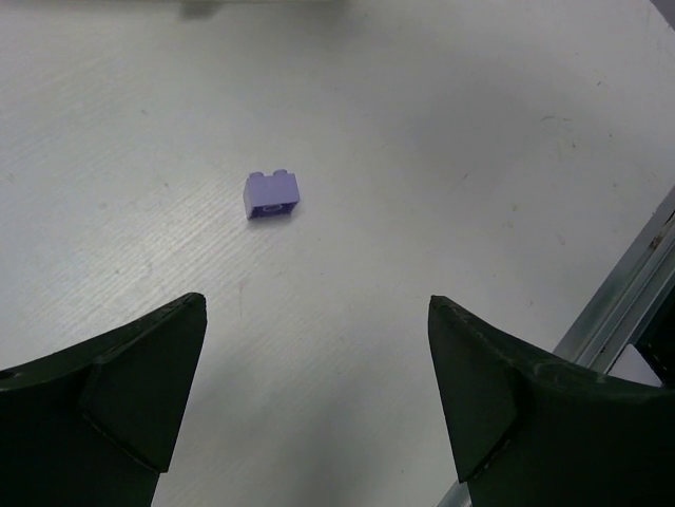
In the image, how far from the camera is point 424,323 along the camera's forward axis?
1.023ft

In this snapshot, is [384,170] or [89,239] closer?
[89,239]

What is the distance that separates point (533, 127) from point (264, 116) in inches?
9.69

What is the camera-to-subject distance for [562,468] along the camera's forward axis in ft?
0.21

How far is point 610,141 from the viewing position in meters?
0.40

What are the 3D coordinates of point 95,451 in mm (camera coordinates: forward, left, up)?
(83, 47, -39)

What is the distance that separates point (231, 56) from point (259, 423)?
0.26 metres

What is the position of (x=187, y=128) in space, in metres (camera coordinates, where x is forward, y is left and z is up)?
(0.288, 0.099, 0.090)

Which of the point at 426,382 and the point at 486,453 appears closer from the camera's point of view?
the point at 486,453

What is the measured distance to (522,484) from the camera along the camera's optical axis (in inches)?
3.06

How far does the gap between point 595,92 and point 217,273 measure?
0.40 m

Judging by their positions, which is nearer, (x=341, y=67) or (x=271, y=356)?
(x=271, y=356)

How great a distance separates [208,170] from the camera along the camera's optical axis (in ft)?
0.94

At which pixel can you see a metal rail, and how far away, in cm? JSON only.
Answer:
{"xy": [622, 296], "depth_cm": 37.1}

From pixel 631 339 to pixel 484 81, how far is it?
0.26m

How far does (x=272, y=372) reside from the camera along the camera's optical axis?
0.902 feet

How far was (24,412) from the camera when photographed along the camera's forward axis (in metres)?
0.06

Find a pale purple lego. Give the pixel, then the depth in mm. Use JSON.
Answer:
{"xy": [273, 196], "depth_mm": 264}

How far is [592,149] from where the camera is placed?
393 mm
